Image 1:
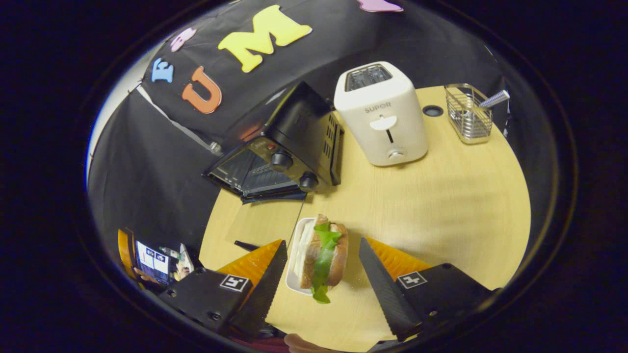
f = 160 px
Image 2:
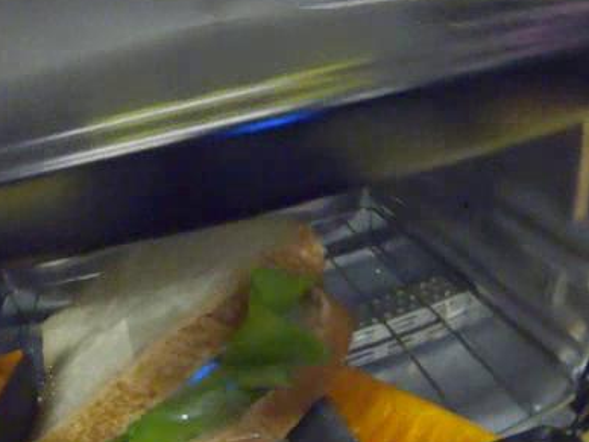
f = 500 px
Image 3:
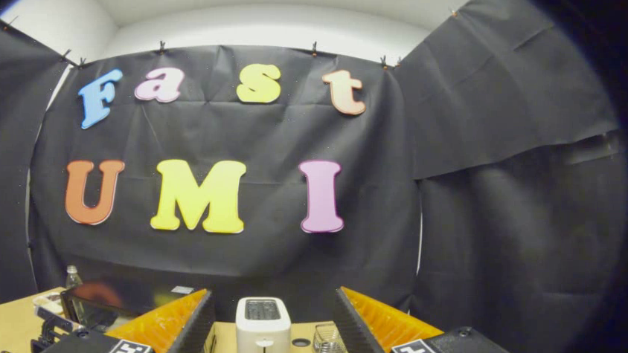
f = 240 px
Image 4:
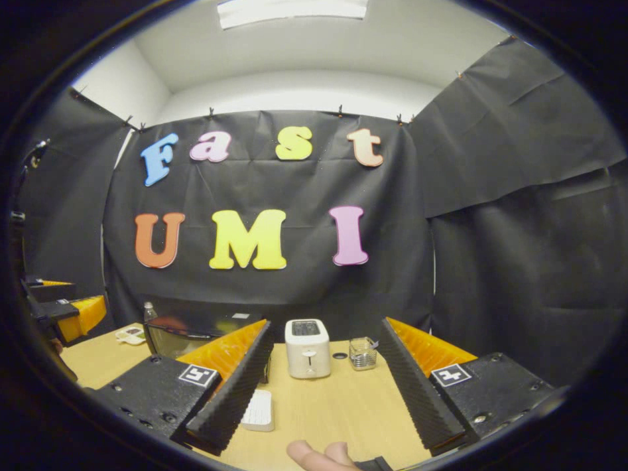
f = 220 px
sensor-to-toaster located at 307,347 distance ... 0.531 m
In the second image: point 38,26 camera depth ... 0.402 m
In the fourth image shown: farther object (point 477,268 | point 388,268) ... Point 388,268
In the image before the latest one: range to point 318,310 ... 0.808 m
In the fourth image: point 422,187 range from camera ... 1.021 m
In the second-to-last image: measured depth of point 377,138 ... 1.029 m
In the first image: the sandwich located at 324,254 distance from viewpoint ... 0.133 m
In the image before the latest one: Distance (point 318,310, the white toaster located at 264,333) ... 0.468 m
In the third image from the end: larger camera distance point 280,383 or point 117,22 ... Point 117,22
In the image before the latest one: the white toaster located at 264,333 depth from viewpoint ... 0.410 m
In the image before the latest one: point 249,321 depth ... 0.438 m
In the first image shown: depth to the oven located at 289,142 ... 0.227 m
